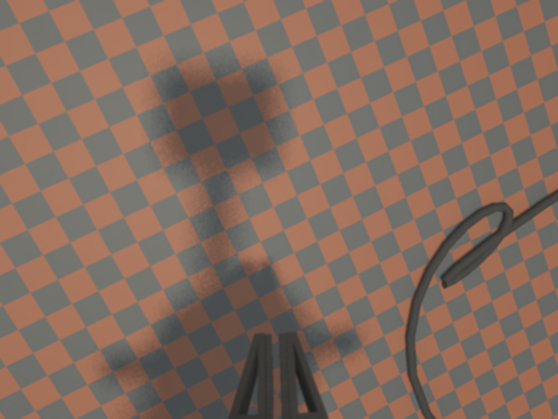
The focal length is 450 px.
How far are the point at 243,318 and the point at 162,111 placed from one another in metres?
0.103

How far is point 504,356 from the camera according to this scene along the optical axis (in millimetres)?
253

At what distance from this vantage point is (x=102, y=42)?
0.188 m

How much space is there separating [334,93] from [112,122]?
0.100 metres

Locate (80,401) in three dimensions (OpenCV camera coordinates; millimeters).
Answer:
(-92, 89, 209)

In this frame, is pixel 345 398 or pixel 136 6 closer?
pixel 136 6

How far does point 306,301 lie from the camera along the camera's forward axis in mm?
224

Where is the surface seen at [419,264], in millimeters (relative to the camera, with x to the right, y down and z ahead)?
(73, 29, 234)

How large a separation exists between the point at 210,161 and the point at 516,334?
0.634ft

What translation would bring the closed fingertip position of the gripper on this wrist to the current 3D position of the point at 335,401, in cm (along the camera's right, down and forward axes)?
(3.0, 5.9, 9.9)

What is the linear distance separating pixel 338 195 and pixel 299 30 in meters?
0.078

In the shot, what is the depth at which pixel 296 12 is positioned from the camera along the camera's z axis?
0.661ft

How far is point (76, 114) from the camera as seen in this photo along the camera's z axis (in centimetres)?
19.0

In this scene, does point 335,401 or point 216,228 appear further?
point 335,401

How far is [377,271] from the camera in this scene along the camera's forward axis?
229mm

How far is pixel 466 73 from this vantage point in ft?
0.729

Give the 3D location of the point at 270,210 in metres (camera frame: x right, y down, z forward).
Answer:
(-0.004, 0.001, 0.213)

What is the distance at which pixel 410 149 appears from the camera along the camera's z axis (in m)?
0.223

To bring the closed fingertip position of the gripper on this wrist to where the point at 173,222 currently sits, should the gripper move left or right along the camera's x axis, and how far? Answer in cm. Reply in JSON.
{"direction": "left", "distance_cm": 4.7}

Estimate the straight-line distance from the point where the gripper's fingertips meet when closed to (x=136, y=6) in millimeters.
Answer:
147

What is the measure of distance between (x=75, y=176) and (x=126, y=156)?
0.023 metres

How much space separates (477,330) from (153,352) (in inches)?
6.70

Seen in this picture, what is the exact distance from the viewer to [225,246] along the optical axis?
21.2 centimetres

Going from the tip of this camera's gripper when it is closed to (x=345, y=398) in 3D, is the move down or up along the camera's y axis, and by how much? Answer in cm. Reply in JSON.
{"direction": "down", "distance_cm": 5.8}
